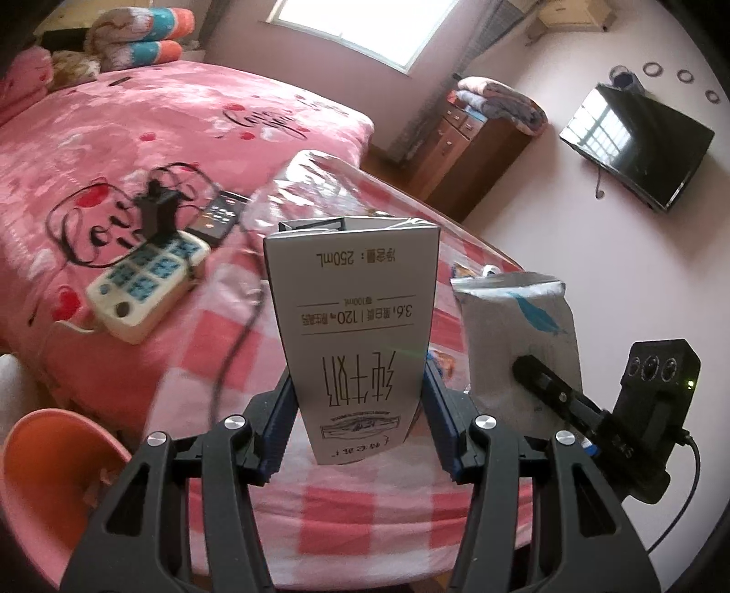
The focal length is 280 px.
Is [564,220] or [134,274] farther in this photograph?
[564,220]

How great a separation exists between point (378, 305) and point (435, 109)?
2.63m

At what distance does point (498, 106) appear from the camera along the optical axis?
3.621 ft

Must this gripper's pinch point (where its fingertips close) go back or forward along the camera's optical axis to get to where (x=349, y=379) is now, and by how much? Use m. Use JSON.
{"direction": "back", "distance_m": 0.026}

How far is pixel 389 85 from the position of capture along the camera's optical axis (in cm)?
195.2

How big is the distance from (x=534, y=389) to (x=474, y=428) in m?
0.11

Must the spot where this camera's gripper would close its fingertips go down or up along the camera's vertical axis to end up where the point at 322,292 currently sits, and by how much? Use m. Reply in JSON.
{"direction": "up", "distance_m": 0.037}

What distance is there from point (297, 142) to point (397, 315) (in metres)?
0.76

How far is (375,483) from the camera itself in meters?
0.18

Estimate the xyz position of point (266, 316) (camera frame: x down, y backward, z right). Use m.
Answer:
(0.016, -0.230, -0.081)

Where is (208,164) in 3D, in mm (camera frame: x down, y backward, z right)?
(-279, -475, -320)

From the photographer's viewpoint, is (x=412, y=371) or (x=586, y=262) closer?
(x=412, y=371)

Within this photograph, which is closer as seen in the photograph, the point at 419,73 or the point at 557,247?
the point at 557,247

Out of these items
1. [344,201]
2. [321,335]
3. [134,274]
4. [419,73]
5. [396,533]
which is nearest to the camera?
[321,335]

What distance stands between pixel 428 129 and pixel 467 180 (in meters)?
0.96

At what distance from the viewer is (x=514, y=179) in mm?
1330

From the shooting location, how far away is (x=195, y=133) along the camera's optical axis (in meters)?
0.53

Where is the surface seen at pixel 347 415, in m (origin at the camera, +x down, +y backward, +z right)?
(0.051, -0.115, -0.006)

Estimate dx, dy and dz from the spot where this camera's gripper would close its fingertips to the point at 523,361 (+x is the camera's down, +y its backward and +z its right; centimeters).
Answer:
(0.5, -2.2, 10.3)

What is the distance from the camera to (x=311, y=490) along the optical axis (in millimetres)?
162

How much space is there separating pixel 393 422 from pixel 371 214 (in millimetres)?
347

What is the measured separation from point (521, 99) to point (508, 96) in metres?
0.08

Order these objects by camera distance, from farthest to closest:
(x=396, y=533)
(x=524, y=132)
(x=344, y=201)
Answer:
(x=524, y=132) > (x=344, y=201) > (x=396, y=533)

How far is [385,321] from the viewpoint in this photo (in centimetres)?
9.5

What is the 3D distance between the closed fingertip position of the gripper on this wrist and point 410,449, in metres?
0.14

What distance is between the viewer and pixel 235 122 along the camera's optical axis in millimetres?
637

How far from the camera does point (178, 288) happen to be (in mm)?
276
